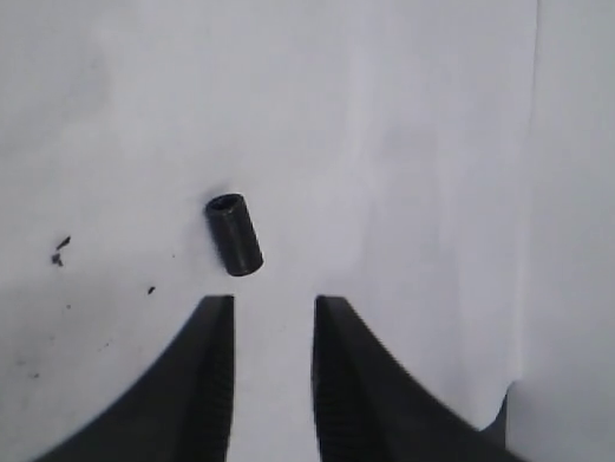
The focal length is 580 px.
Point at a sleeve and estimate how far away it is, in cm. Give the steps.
Position in the image: (235, 234)
Edges: (220, 195), (246, 275)
Size in the image = √((246 − 220)² + (275 − 195)²) = 84 px
Real size ≈ 3.6 cm
Depth = focal length × real size ÷ size in the image = 580 × 3.6 ÷ 84 = 24.9 cm
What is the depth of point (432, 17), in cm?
40.1
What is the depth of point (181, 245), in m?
0.236
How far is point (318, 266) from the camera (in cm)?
31.4
